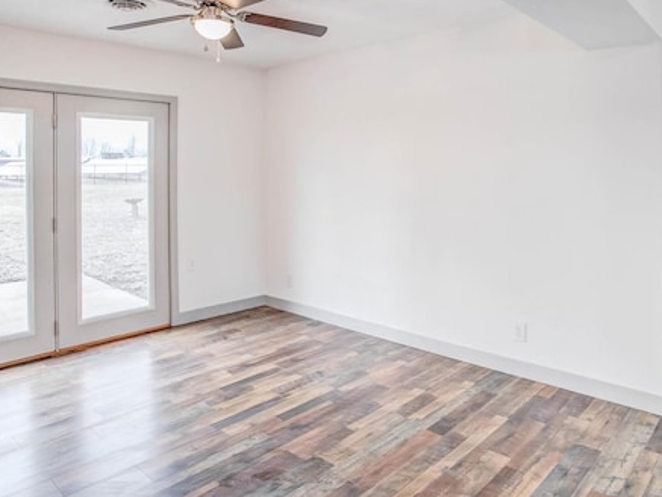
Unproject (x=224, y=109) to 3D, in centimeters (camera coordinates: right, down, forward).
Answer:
(-104, -139, 562)

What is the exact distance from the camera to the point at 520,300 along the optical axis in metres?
3.77

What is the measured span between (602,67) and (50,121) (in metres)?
4.12

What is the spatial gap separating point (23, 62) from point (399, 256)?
10.6 ft

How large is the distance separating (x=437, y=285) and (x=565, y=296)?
1073 mm

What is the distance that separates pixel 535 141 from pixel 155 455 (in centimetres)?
295

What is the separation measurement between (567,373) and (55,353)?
3.95 m

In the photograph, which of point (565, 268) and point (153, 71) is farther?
point (153, 71)

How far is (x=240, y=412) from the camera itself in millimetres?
3388

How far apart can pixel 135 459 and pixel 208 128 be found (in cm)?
345

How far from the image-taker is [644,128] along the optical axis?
306 centimetres

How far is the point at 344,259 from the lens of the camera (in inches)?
202

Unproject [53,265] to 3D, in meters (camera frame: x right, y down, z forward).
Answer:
(-2.21, 0.14, 4.69)

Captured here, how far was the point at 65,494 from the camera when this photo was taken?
2612 mm

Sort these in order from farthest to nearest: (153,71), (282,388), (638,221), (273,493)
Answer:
1. (153,71)
2. (282,388)
3. (638,221)
4. (273,493)

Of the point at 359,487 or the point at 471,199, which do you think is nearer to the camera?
the point at 359,487

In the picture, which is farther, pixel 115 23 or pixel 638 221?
pixel 115 23

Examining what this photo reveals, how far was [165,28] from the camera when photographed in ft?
14.0

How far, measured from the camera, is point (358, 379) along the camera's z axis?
386 cm

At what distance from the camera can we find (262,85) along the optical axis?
589 centimetres

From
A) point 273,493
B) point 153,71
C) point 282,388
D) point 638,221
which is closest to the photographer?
point 273,493

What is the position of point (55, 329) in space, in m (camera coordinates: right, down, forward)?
(-2.21, 0.65, 4.72)

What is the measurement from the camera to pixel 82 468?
283 cm
